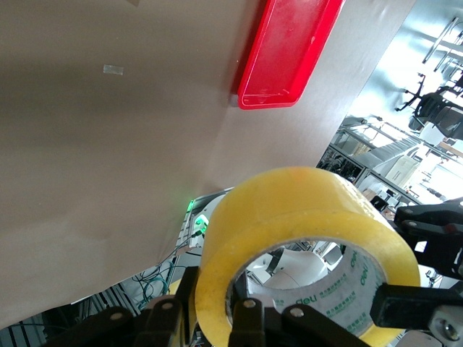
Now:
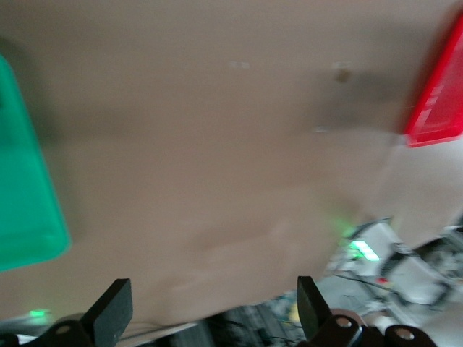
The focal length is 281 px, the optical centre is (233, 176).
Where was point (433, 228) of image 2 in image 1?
hidden
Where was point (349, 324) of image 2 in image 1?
on the gripper
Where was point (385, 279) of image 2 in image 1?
hidden
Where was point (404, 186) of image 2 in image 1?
[247, 153]
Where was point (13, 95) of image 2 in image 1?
out of view
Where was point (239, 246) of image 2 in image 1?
[22, 232]
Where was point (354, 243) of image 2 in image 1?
[201, 218]
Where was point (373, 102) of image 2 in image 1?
[190, 45]
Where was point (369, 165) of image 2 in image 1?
[201, 128]
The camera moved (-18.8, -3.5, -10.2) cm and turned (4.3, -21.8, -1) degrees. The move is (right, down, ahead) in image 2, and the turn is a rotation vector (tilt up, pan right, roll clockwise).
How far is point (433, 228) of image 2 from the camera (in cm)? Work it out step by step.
In image 1: hidden, so can't triangulate
Depth ~ 128.9 cm
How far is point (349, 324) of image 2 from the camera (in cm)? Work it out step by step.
In image 1: it moves with the camera, so can't triangulate
Depth ~ 10.2 cm
